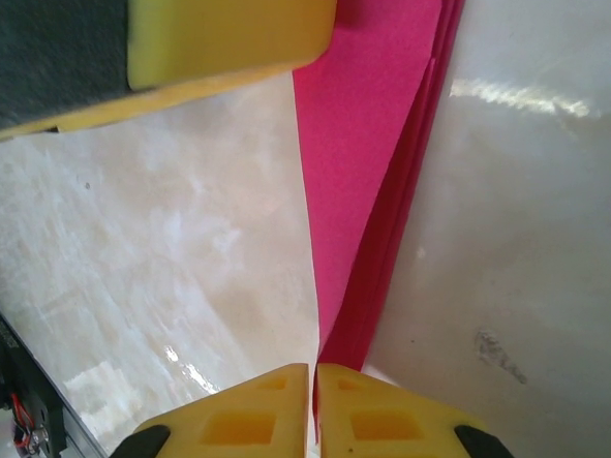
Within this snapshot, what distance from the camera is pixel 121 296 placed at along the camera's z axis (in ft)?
0.61

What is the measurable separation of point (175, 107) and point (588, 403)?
0.417 feet

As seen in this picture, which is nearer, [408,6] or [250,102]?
[408,6]

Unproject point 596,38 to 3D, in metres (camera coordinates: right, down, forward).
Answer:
(0.043, -0.028, 0.058)

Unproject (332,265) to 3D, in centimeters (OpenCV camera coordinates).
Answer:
(0.6, 0.9, 9.7)

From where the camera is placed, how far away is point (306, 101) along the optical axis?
9.1 cm

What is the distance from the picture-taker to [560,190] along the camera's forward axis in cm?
6.5

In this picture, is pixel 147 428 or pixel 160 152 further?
pixel 160 152

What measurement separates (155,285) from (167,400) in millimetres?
54

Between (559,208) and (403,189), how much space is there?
0.03 metres

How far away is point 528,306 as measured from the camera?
0.07m

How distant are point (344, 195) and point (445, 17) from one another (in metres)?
0.04

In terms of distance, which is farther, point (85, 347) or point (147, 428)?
point (85, 347)

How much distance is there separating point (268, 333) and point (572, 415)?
0.256ft

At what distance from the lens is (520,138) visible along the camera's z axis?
0.07 metres

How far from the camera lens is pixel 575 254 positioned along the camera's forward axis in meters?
0.07

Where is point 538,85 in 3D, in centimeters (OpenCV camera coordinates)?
(3.7, -2.3, 6.4)

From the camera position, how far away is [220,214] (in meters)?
0.12

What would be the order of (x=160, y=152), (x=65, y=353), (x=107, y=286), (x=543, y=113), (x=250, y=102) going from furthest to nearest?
(x=65, y=353), (x=107, y=286), (x=160, y=152), (x=250, y=102), (x=543, y=113)

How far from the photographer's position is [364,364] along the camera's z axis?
0.10 meters

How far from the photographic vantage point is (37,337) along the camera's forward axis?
0.29 metres

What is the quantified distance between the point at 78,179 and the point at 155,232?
0.07 m

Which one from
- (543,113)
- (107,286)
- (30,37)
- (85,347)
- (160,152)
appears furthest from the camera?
(85,347)
